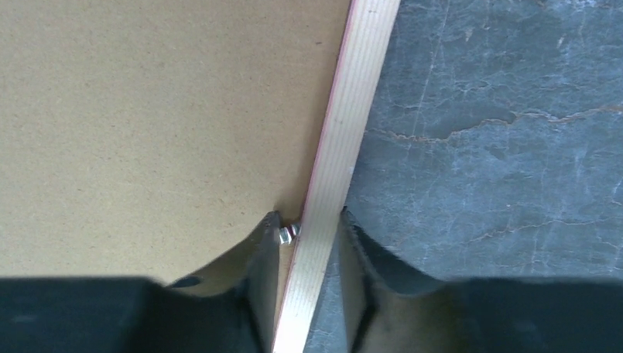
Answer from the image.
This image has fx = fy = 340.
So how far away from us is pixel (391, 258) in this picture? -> 9.1 cm
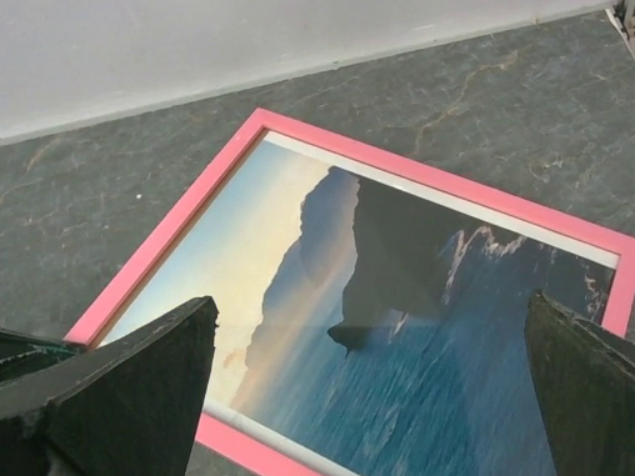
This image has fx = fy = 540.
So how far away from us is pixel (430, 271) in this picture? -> 54.7 cm
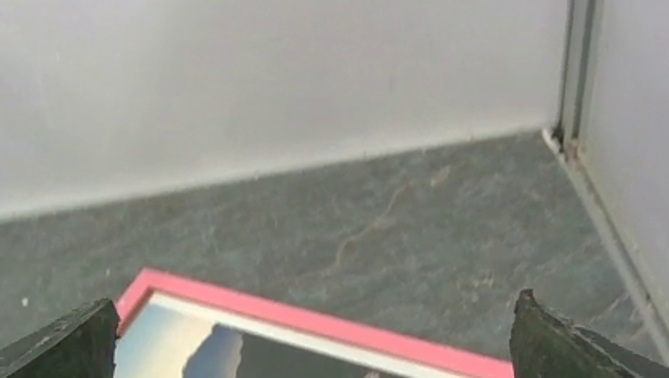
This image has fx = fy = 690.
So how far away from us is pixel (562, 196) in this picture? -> 76.8 cm
